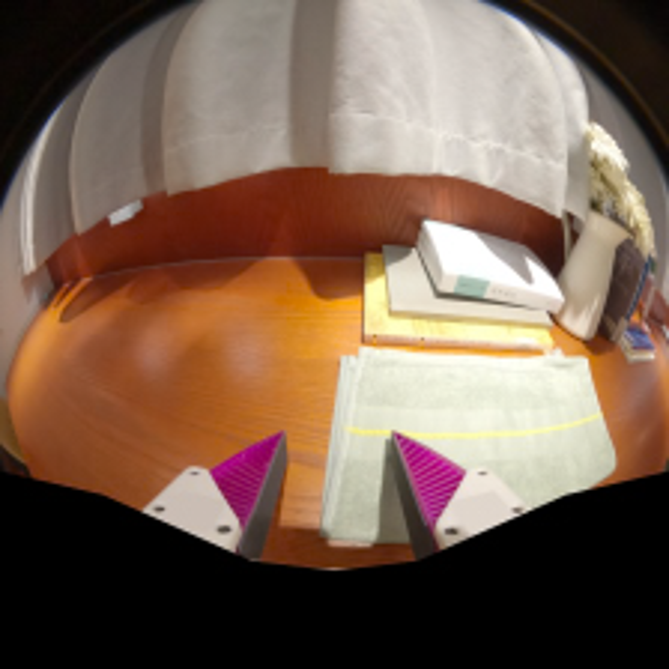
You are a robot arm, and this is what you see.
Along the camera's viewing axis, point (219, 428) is 21.9 cm out.
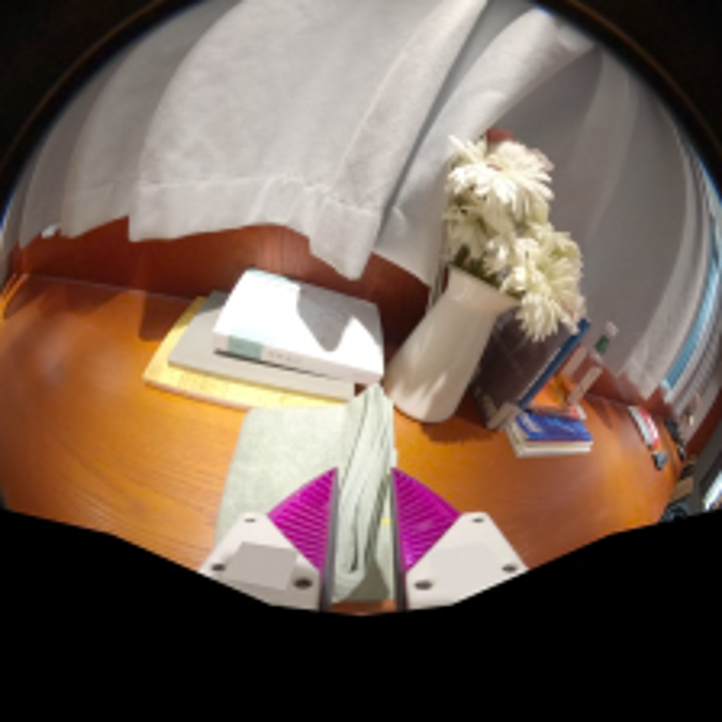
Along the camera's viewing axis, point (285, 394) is 34.0 cm out.
